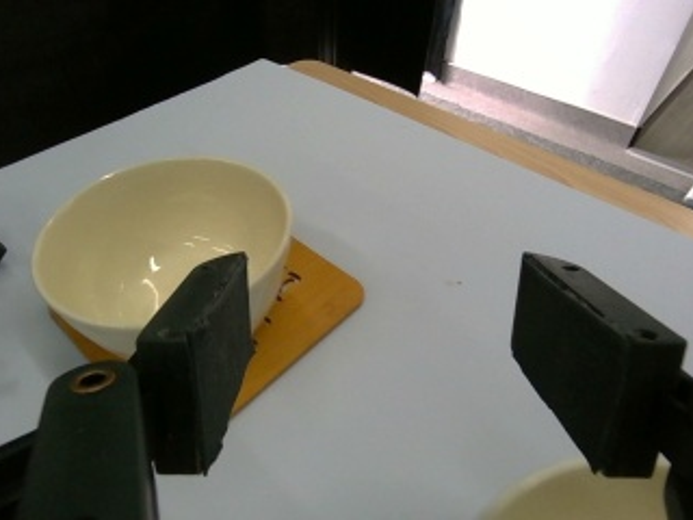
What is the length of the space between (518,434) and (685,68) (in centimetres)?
207.3

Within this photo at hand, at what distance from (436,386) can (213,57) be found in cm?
132.0

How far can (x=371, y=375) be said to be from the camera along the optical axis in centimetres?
24.7

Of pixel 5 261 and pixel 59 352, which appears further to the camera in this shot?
pixel 5 261

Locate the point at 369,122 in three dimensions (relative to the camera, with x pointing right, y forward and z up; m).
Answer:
(0.021, 0.433, 0.127)

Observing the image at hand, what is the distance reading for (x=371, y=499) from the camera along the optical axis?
20.3 centimetres

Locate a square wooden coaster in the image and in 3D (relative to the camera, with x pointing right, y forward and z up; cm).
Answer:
(321, 297), at (-1.5, 28.0, -2.2)

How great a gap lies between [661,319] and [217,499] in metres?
0.261

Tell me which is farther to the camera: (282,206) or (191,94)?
(191,94)

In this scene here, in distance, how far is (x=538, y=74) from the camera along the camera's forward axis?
1728 mm

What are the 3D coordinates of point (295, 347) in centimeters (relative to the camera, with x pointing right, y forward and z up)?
(-2.8, 25.5, -4.7)

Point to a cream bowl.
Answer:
(577, 492)

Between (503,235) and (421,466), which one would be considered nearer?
(421,466)

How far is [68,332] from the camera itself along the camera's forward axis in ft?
0.856

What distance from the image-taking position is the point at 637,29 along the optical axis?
1.449m

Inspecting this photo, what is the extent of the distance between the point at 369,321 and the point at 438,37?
190.1cm

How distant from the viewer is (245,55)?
140.2 centimetres

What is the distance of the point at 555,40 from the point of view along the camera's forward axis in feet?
5.335

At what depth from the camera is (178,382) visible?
67mm
